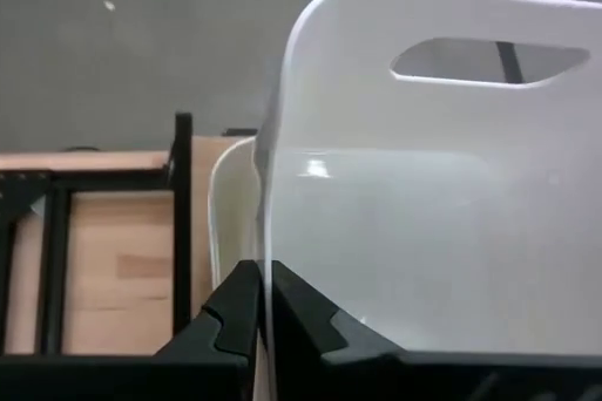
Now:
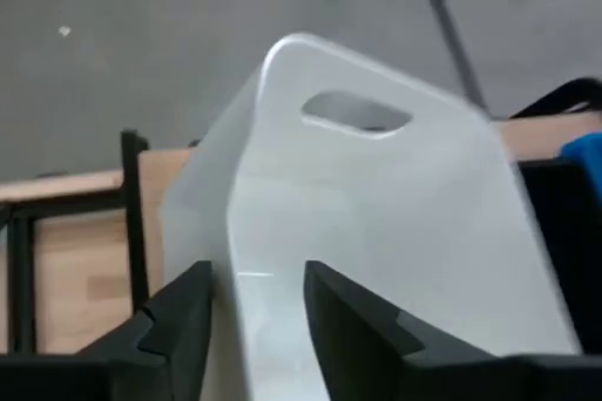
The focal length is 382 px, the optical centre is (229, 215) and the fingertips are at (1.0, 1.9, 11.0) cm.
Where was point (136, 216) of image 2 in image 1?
[185, 200]
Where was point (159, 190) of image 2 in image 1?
[207, 177]
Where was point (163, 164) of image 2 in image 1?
[212, 151]
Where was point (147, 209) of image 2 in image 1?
[196, 195]
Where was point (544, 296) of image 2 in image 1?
out of view
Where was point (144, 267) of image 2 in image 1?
[189, 252]
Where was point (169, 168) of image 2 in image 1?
[216, 155]
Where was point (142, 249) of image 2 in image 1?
[189, 233]
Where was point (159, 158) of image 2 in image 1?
[209, 145]
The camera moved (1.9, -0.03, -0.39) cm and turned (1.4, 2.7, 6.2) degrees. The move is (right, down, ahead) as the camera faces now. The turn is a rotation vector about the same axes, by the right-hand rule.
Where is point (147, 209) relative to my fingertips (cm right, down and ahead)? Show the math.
In image 1: (196, 195)
Lens distortion: small
With the camera's turn undone = (196, 195) rotated by (-1.4, -2.7, -6.2) degrees = (176, 209)
Parallax in x = 176 - 147 = 29 px
Pixels from centre = 176 - 229 = -53 px
Depth = (focal length * move right - pixels from centre * move ahead) / parallax = (382 * 1.9 - (-53) * (-0.39)) / 29 = (725.8 - 20.67) / 29 = 705.13 / 29 = 24.3 cm
Right of the camera = (x - centre x) * depth / focal length = (147 - 229) * 24.3 / 382 = -5.2 cm
Down from the camera = (y - centre y) * depth / focal length = (209 - 215) * 24.3 / 382 = -0.4 cm
Offset = (right, down, depth) - fingertips = (-5.2, -0.4, 24.3) - (1.0, 1.9, 11.0) = (-6.2, -2.3, 13.3) cm
Is that point where the fingertips would close? no
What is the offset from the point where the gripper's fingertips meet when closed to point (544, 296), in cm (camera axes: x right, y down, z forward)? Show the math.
In image 1: out of view, so can't triangulate
Depth: about 17.0 cm
Right of the camera: about 14.3 cm
Down from the camera: about 3.7 cm
Offset = (right, down, depth) - fingertips = (14.3, 3.7, 17.0) - (1.0, 1.9, 11.0) = (13.3, 1.8, 6.0) cm
Is that point where the fingertips would close? no
